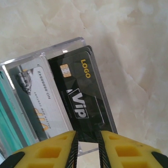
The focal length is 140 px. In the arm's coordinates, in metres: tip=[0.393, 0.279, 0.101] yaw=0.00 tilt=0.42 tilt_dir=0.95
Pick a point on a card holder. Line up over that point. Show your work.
Card holder: pixel (9, 77)
Going straight down, the gripper lands at: (78, 119)
Gap right in the image ≈ -0.057 m
Gap up in the image ≈ 0.039 m
Image right, in the arm's axes = (cos(yaw), sin(yaw)) = (cos(0.00), sin(0.00)) = (1.000, 0.000)
Image up, in the arm's axes = (-sin(yaw), cos(yaw)) = (0.000, 1.000)
Move = gap right × image right + gap up × image up = -0.057 × (1.000, 0.000) + 0.039 × (0.000, 1.000) = (-0.057, 0.039) m
Target = tip + move = (0.393, 0.279) + (-0.057, 0.039) = (0.336, 0.318) m
Distance to move = √((-0.057)² + 0.039²) = 0.069 m
Lined up to begin with (within 0.02 m)? 0.069 ≥ 0.02, so no
